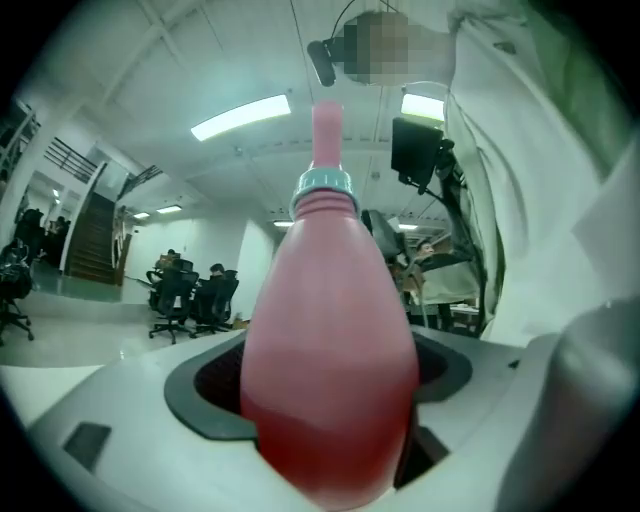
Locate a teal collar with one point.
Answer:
[325, 184]

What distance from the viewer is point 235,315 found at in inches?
92.53

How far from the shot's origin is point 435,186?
2351 millimetres

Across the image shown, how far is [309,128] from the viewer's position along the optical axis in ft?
5.07

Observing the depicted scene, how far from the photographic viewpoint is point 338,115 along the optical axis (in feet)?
0.23
